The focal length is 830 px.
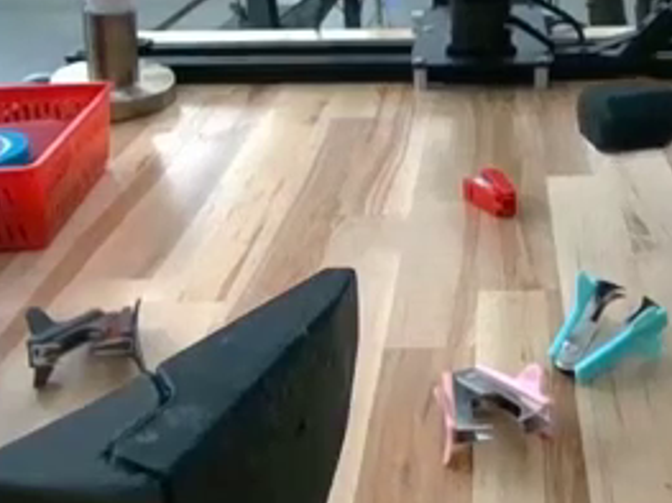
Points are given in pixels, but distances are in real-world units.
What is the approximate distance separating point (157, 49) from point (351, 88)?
0.670 ft

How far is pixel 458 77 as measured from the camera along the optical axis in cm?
72.0

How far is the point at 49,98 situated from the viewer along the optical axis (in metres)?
0.61

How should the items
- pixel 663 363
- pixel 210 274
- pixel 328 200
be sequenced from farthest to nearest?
pixel 328 200 → pixel 210 274 → pixel 663 363

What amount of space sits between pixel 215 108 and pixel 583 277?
0.42 metres

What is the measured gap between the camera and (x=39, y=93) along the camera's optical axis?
2.000 feet

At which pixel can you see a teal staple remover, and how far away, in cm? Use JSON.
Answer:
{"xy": [617, 353], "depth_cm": 36.1}

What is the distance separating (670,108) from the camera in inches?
14.17

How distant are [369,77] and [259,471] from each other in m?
0.70

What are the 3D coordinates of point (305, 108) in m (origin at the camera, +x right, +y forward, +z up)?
(-0.023, 0.705, 0.120)

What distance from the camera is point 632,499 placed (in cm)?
30.3

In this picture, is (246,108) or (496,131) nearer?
(496,131)

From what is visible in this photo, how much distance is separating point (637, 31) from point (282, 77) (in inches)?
12.80

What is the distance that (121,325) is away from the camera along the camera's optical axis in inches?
16.26

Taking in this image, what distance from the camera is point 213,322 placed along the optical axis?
0.44 meters

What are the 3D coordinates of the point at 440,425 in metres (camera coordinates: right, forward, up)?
(0.045, 0.353, -0.073)

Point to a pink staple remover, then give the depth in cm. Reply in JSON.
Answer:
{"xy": [496, 394], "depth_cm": 34.1}

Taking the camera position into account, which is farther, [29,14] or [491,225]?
[29,14]

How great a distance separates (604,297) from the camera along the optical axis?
386mm
